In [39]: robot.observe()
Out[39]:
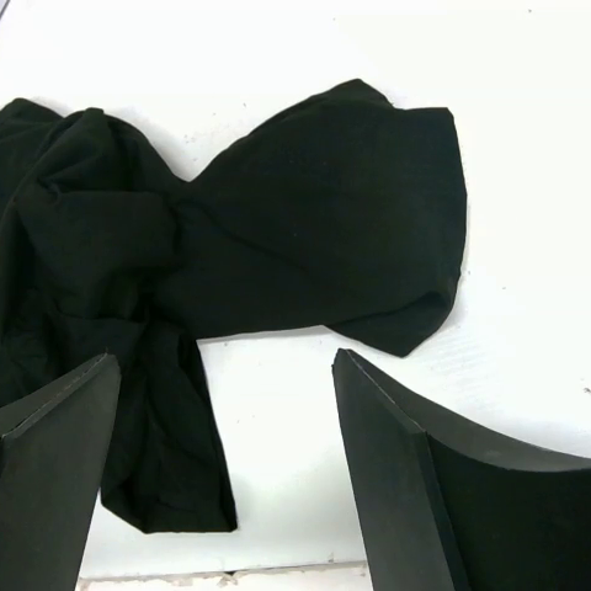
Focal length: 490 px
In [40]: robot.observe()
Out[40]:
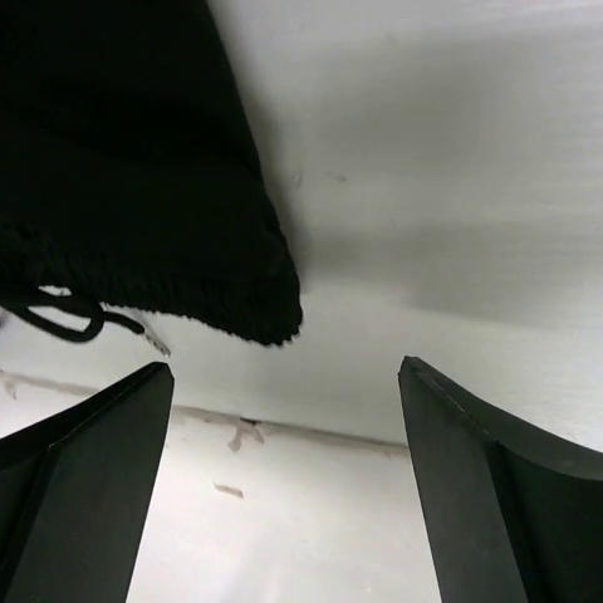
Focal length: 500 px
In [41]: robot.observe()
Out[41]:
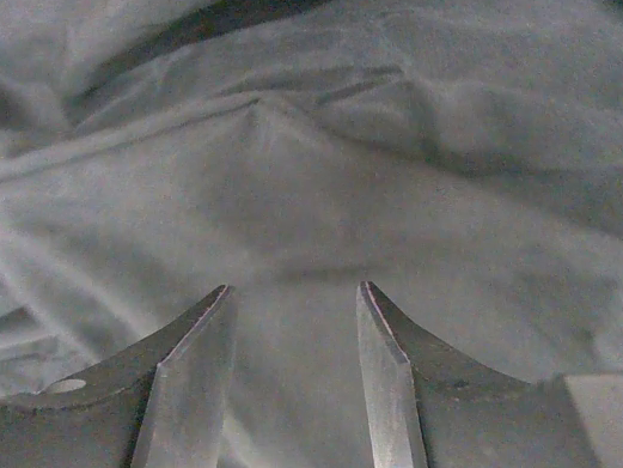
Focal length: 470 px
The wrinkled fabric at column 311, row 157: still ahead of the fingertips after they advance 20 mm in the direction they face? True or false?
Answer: True.
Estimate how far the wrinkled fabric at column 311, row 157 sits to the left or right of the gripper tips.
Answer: Right by 5 mm.
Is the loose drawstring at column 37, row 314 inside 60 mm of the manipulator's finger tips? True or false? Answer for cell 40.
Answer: False.
